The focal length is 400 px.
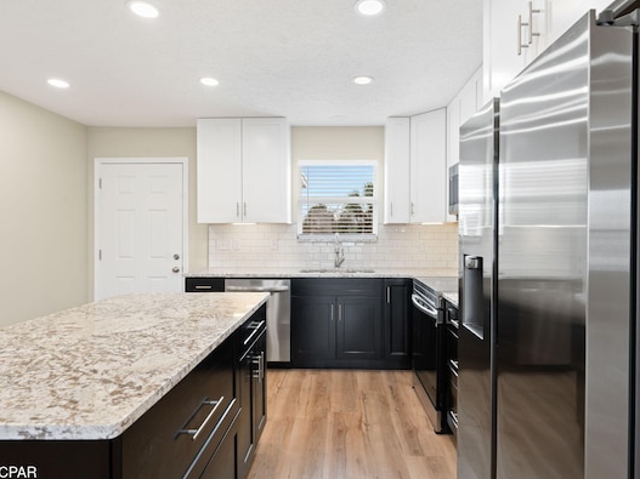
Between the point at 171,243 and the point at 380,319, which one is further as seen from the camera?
the point at 171,243

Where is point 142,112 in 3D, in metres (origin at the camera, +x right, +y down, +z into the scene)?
(-1.74, -1.25, 3.99)

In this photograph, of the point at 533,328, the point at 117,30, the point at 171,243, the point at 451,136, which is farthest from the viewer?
the point at 171,243

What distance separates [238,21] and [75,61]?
1.37m

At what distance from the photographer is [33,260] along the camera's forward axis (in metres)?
3.87

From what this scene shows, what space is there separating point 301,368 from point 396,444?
5.19ft

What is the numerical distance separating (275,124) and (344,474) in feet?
10.5

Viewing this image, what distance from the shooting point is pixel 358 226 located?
443 centimetres

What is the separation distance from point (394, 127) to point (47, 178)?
11.3ft

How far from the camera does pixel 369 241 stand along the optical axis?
4.41 metres

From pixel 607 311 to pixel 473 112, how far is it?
96.8 inches

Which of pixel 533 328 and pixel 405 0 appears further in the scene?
pixel 405 0

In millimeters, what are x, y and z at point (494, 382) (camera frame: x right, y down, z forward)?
(553, 452, 1237)

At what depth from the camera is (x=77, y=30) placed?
240 centimetres

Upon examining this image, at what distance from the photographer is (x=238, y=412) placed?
1835mm

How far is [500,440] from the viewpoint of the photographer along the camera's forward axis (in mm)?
1197

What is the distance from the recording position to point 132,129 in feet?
15.0

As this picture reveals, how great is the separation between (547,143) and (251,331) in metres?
1.66

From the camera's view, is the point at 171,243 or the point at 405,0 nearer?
the point at 405,0

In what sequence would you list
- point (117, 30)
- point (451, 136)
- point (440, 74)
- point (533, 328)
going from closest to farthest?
point (533, 328), point (117, 30), point (440, 74), point (451, 136)

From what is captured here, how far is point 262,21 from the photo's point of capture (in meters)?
2.23

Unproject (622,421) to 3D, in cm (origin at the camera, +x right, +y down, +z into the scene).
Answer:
(57, 35, 73)

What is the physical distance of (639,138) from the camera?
0.73 meters
